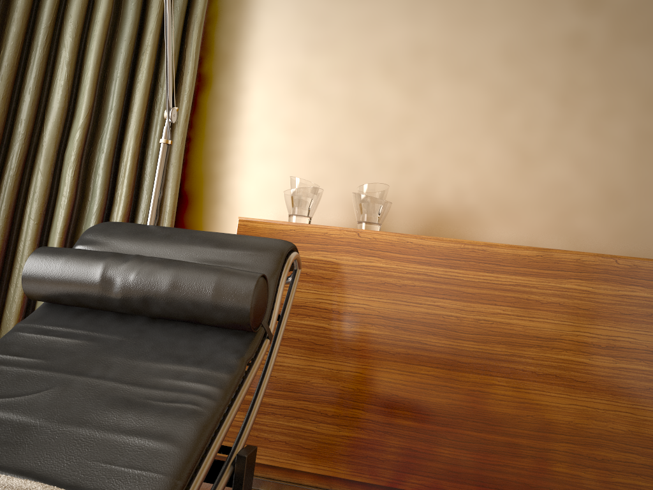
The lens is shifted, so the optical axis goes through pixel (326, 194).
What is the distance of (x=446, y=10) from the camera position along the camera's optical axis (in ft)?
8.25

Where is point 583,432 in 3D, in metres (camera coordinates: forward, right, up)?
(1.73, 0.79, -0.73)

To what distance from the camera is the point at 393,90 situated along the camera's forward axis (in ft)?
8.17

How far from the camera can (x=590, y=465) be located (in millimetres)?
1713

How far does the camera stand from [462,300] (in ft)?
6.10

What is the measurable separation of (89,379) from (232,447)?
0.32m

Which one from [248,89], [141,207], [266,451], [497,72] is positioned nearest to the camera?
[266,451]

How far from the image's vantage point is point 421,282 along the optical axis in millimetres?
1891

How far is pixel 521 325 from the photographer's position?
1.82 meters

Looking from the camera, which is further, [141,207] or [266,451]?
[141,207]

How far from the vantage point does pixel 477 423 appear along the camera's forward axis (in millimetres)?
1785

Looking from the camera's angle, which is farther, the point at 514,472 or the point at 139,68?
the point at 139,68

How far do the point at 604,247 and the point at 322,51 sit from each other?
4.78 feet

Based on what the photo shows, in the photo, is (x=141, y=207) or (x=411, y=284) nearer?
(x=411, y=284)

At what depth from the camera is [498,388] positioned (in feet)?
5.89

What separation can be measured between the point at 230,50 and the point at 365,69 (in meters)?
0.65

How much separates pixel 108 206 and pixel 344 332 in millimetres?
1075

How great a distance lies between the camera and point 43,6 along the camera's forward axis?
83.6 inches

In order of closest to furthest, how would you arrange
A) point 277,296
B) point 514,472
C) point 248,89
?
point 277,296 < point 514,472 < point 248,89

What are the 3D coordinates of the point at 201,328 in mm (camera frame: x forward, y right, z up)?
(1281, -285, -305)

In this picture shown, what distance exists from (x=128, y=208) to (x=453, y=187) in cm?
132

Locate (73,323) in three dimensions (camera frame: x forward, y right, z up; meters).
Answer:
(1.29, -0.58, -0.30)

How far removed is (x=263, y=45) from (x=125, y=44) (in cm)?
64
